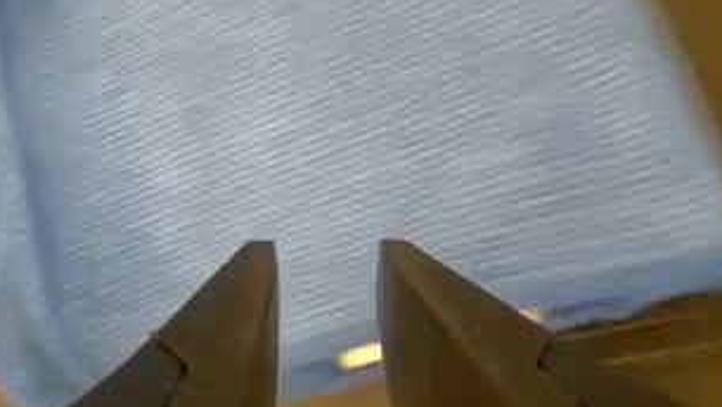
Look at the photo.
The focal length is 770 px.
The camera sees the spot at pixel (155, 375) at a depth of seven centimetres.
In camera coordinates, the spot at pixel (654, 370) has a depth of fourteen centimetres.
The depth of the spot at pixel (17, 403) is sixteen centimetres.
Relative to the camera, the spot at pixel (675, 60) sits at a depth of fourteen centimetres.
Measured from the camera, the spot at pixel (410, 50) is fourteen centimetres away.
